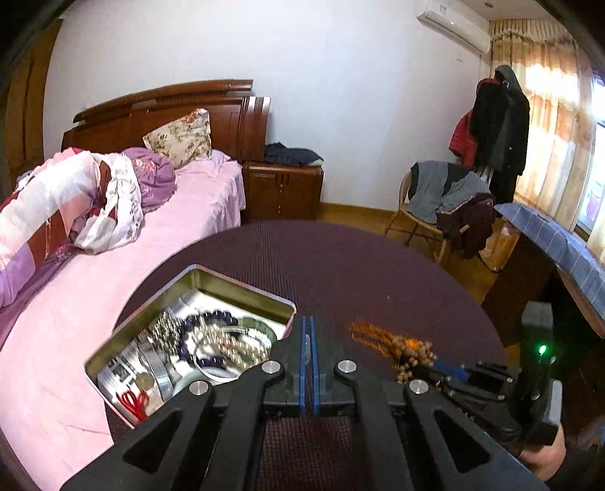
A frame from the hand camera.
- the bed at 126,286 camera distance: 0.46 m.
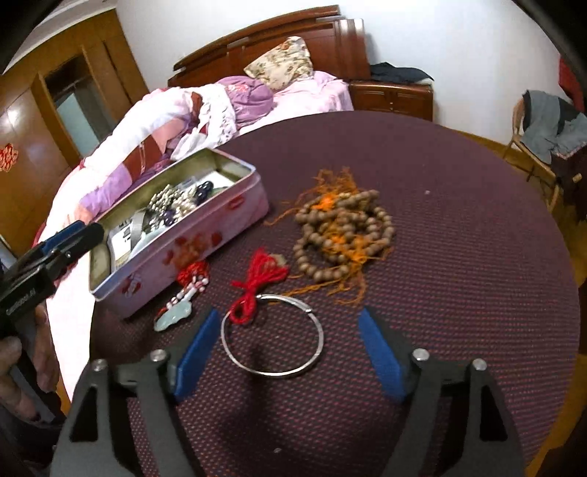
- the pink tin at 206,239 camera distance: 0.20 m.
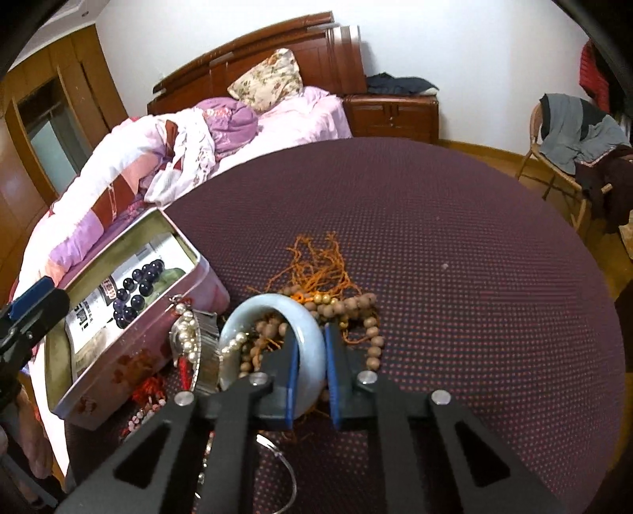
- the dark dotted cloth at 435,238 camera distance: 0.18 m.
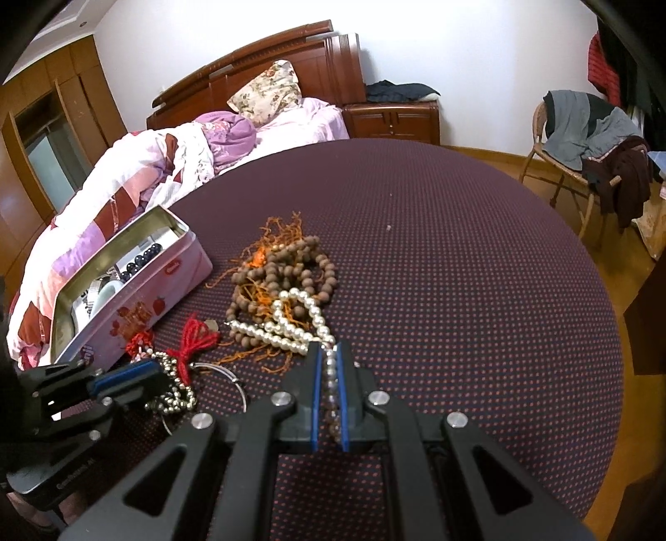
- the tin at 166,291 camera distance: 0.20 m.
